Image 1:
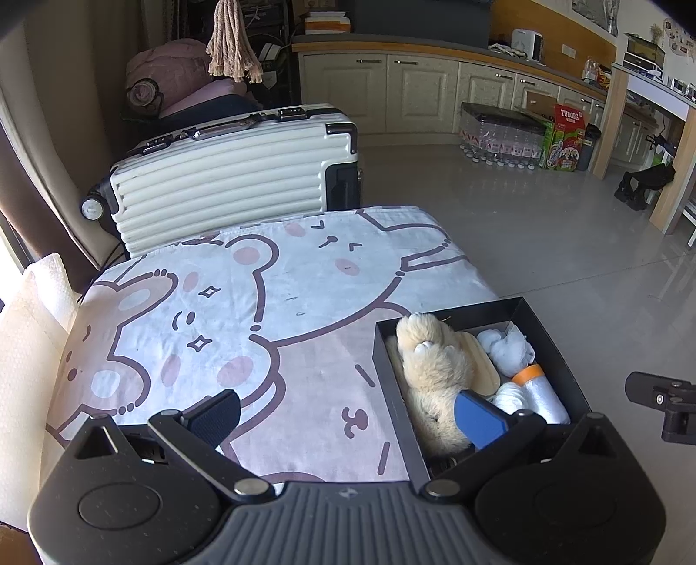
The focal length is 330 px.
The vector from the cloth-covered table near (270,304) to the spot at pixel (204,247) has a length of 198mm.
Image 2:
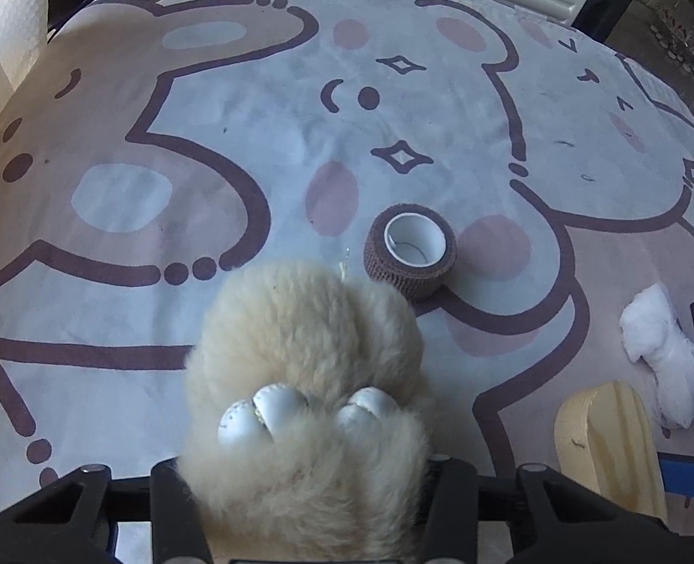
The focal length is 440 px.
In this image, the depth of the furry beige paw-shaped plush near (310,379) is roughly 112mm.
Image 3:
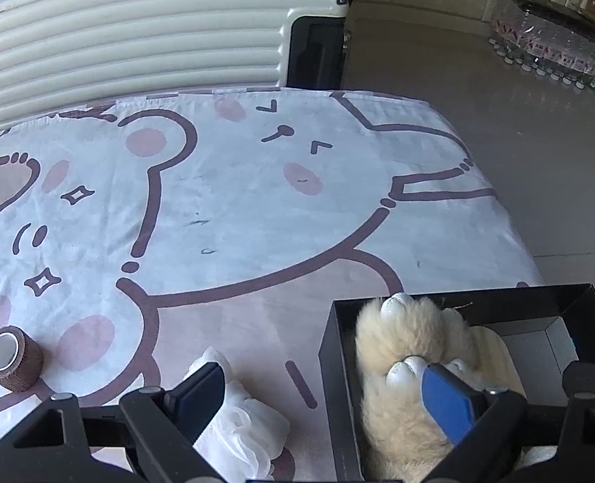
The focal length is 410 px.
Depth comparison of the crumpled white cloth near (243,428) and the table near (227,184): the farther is the table.
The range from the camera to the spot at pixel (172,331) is 268mm.
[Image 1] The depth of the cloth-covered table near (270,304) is 448mm.
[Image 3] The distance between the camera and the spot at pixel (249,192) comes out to 359mm.
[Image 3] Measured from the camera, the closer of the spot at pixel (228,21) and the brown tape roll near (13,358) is the brown tape roll near (13,358).
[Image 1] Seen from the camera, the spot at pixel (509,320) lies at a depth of 397mm.
